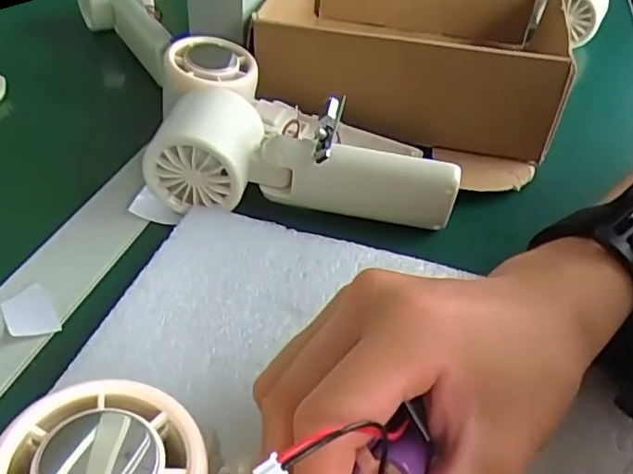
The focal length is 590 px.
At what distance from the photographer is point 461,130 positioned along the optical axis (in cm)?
41.9

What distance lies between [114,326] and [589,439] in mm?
202

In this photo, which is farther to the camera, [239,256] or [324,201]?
[324,201]

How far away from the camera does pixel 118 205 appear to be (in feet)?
1.100

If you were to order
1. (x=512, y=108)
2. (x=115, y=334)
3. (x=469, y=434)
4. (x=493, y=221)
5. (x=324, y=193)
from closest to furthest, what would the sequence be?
(x=469, y=434) → (x=115, y=334) → (x=324, y=193) → (x=493, y=221) → (x=512, y=108)

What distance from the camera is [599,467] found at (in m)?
0.224

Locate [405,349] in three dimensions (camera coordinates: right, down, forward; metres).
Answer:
(0.024, 0.030, 0.156)

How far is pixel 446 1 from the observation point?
463 millimetres

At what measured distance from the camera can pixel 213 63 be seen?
367mm

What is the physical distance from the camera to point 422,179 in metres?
0.311

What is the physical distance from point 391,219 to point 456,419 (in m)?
0.172

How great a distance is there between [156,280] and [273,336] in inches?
2.55

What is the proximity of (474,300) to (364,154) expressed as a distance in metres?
0.148

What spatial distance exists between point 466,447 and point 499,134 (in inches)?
11.87

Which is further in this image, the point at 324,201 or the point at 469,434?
the point at 324,201

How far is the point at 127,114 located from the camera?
55.9 cm

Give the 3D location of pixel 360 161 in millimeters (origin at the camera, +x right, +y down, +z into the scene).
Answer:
(23, -40, 307)

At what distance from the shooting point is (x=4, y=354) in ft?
0.831

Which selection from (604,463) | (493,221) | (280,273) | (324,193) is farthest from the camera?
(493,221)

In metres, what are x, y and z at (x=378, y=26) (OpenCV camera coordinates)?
(0.058, -0.196, 0.546)

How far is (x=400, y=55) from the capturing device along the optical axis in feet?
1.190

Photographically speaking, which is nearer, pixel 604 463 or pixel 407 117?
pixel 604 463

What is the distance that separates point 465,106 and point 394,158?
11.4 cm
